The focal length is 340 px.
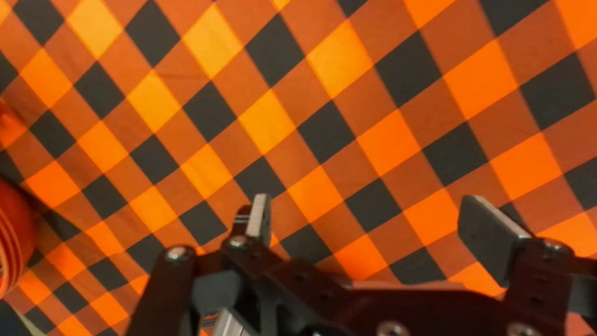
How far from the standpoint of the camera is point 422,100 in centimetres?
26.8

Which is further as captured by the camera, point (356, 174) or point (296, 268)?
point (356, 174)

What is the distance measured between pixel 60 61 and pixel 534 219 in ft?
1.452

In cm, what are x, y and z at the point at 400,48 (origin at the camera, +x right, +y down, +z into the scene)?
(7.6, -9.0, 25.7)

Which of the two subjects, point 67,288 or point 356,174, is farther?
point 67,288

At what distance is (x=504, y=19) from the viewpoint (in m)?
0.237

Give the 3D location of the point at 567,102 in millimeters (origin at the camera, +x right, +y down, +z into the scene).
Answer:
(195, -48, 250)

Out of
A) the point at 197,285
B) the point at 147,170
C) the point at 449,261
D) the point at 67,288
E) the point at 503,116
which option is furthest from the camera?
the point at 67,288

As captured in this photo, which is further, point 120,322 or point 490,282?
point 120,322

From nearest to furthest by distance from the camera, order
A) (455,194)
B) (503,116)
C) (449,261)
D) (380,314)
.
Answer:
(380,314)
(503,116)
(455,194)
(449,261)

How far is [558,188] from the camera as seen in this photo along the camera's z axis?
0.899ft

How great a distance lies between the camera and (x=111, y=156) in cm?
34.7

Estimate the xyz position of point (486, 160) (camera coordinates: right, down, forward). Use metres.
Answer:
(0.151, -0.007, 0.276)

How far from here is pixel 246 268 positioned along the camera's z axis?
103 mm

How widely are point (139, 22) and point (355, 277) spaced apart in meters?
0.306

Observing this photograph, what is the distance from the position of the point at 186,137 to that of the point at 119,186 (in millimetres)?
104

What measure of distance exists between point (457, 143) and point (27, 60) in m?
0.396

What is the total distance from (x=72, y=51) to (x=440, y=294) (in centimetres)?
35.6

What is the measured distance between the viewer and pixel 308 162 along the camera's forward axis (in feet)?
1.008

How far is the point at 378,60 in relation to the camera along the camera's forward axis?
0.864 ft

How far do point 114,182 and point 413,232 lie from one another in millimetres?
304

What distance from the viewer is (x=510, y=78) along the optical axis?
0.251 m

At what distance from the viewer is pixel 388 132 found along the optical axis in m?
0.283
